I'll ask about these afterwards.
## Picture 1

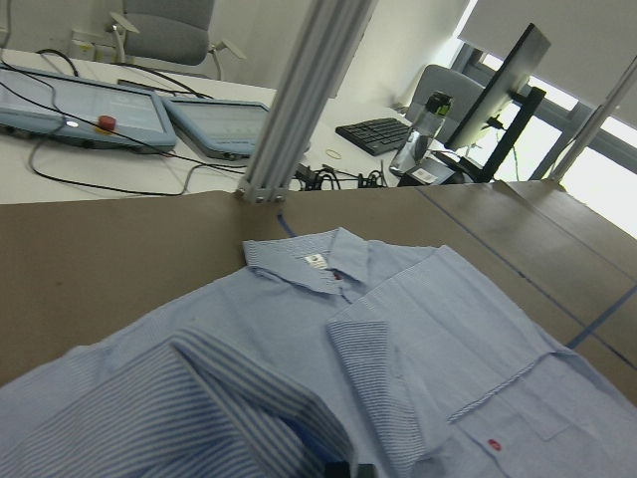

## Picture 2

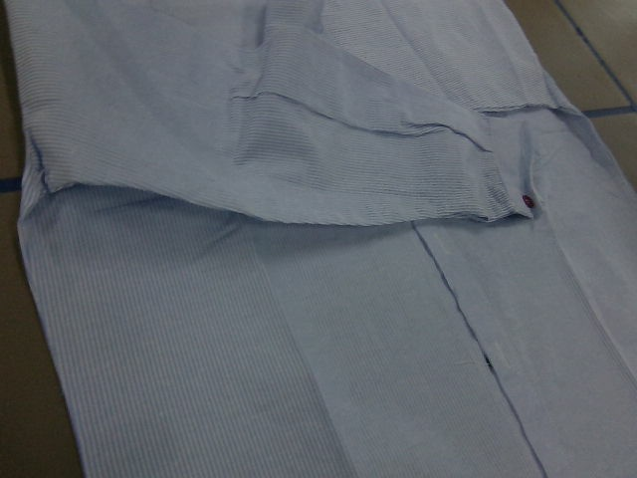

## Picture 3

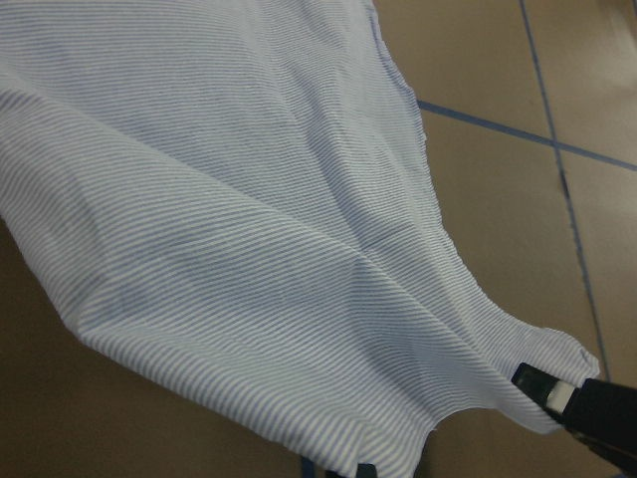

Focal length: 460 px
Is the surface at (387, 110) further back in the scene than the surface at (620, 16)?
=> No.
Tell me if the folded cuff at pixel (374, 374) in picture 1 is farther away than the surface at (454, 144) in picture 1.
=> No.
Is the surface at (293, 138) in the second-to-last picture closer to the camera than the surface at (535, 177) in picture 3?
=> Yes.
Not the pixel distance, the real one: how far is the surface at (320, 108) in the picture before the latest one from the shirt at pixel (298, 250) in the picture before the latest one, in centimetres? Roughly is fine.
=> 13 cm.
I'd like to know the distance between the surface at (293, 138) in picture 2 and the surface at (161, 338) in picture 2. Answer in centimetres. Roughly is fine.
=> 18 cm.
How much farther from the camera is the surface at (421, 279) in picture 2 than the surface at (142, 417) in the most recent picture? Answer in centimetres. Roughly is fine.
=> 9 cm.
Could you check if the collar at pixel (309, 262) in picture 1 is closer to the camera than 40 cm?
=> No.
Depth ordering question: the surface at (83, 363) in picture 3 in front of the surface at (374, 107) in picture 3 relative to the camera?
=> Yes.
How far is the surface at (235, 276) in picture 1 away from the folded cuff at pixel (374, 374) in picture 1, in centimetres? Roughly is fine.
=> 17 cm.
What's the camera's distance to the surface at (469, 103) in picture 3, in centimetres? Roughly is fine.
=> 51 cm.
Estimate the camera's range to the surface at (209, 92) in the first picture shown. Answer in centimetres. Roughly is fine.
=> 117 cm.
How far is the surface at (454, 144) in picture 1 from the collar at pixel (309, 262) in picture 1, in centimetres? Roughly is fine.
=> 74 cm.
